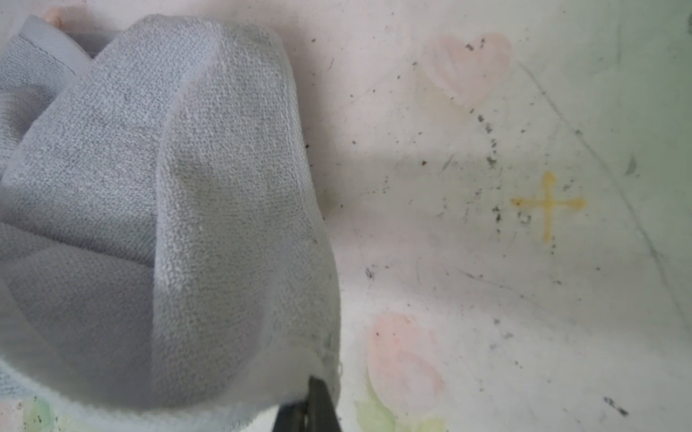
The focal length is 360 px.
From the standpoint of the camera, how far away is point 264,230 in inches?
5.22

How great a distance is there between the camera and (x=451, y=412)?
0.552 feet

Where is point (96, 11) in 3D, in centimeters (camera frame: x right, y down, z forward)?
(-17.1, -13.1, 22.3)

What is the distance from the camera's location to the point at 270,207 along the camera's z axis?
5.36 inches

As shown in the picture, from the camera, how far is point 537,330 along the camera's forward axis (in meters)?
0.16

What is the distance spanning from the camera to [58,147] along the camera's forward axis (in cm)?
15.0

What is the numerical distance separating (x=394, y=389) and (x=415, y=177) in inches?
3.58

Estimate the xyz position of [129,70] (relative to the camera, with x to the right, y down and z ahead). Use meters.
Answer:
(-0.099, -0.062, 0.152)

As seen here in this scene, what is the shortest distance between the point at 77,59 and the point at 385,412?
245 mm

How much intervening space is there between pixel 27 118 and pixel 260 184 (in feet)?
0.52

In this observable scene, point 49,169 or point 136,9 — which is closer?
point 49,169

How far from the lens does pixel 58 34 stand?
19.4 centimetres

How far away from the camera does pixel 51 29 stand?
0.639 ft

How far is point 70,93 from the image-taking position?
15.2cm

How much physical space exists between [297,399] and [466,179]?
11.9 cm

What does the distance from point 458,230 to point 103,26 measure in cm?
25.3

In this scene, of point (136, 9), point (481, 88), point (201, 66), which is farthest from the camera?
point (136, 9)

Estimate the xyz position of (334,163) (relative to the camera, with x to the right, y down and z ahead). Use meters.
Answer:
(-0.007, -0.025, 0.182)

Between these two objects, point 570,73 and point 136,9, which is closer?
point 570,73

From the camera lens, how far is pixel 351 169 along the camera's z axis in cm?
18.0

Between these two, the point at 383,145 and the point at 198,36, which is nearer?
the point at 198,36

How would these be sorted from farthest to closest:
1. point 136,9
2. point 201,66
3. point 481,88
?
1. point 136,9
2. point 481,88
3. point 201,66

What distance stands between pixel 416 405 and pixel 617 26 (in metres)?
0.17
